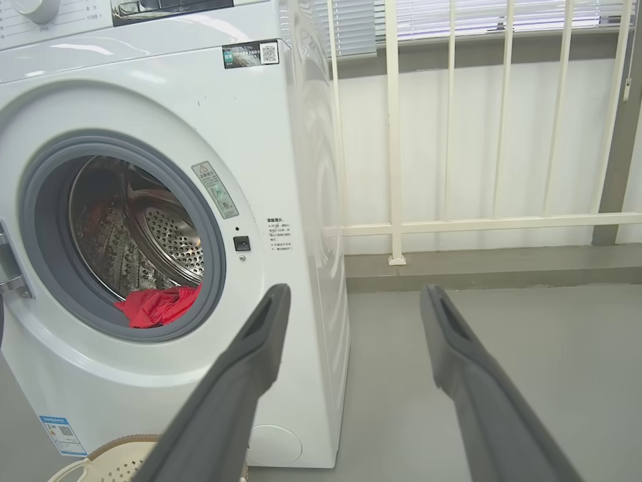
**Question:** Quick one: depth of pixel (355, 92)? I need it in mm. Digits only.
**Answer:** 1320

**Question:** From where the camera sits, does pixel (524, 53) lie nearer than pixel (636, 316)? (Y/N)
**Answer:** N

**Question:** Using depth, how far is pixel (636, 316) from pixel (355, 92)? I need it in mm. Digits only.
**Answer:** 1253

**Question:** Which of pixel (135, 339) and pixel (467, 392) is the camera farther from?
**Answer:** pixel (135, 339)

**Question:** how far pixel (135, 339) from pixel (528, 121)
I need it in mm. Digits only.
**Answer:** 1457

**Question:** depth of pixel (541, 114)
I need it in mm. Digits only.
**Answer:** 1233

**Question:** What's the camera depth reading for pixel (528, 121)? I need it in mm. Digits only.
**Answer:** 1247

